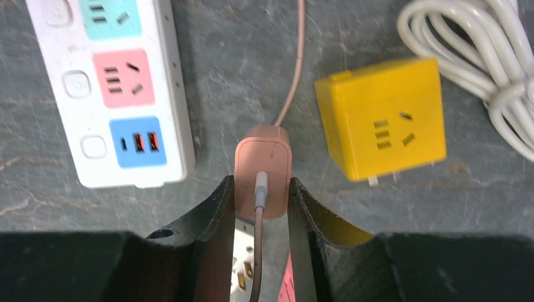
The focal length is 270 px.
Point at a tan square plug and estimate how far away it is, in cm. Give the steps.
Location: (264, 149)
Endpoints: (234, 171), (290, 173)
Apparent size = √((290 − 234)² + (173 − 171)²) = 56 px
Actual size ≈ 2.7 cm
Depth = focal length × actual size / apparent size = 270 × 2.7 / 56 = 13.0 cm
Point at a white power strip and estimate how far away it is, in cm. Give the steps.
Location: (106, 39)
Endpoints: (55, 98), (182, 79)
Apparent size = √((182 − 55)² + (98 − 79)²) = 128 px
Actual size ≈ 8.1 cm
Depth = focal length × actual size / apparent size = 270 × 8.1 / 128 = 17.1 cm
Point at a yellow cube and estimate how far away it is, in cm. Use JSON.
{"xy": [379, 100], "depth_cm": 14.7}
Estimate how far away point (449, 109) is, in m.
0.208
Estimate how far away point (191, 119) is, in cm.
21.0
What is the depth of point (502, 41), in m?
0.161
